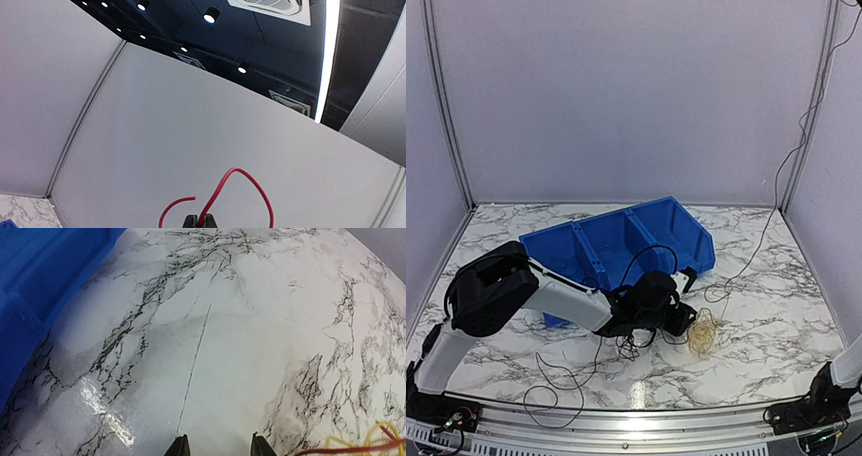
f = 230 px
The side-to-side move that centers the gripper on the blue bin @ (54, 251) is 0.070 meters left.
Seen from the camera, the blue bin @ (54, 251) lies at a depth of 0.074 meters.
